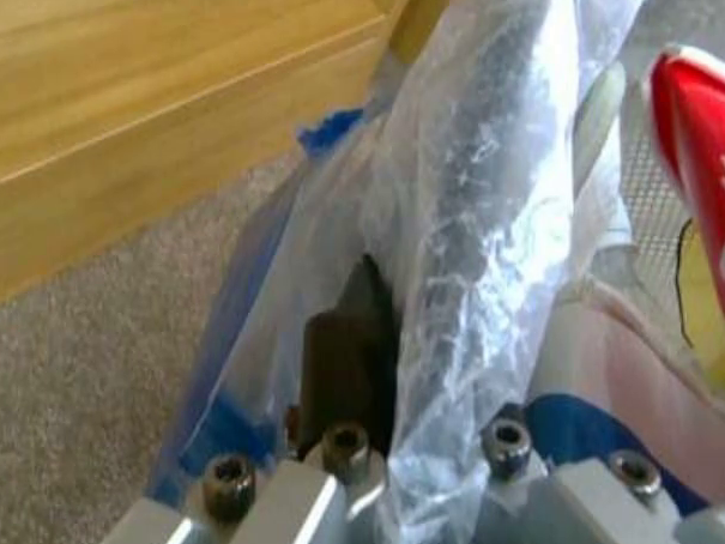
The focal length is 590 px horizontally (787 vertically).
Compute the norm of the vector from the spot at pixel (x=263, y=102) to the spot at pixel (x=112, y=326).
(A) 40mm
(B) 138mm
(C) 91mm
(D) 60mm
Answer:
B
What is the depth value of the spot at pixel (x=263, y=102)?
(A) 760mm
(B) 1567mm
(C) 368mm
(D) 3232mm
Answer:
C
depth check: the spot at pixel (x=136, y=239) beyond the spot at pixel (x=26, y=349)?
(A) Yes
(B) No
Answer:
A
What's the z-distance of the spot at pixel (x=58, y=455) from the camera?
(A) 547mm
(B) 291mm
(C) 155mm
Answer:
B
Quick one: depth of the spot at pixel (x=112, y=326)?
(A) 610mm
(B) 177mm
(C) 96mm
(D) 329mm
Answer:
D
